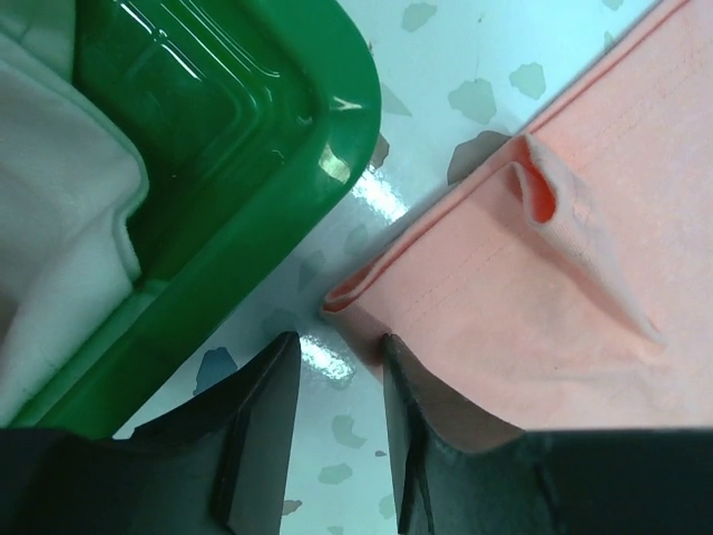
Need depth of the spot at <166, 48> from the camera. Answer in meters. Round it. 0.11 meters
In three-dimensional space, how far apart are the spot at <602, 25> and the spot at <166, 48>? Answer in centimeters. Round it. 14 centimeters
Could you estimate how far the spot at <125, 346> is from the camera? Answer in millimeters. 76 millimeters
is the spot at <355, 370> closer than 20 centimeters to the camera yes
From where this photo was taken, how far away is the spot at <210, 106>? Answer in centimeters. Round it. 12 centimeters
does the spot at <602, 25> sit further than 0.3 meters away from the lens no
